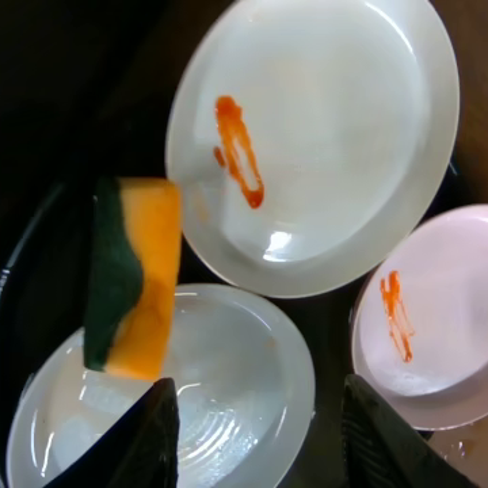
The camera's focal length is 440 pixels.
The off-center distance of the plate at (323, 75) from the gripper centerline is 35 mm to the right.
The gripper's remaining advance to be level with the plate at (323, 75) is 199 mm.
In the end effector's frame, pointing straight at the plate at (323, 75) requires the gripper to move up.
